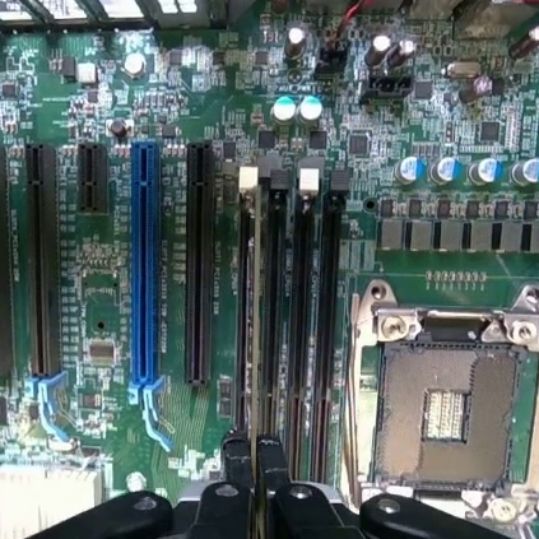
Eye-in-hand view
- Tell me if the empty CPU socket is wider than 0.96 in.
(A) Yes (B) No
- A
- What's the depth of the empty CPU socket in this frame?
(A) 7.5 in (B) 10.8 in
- A
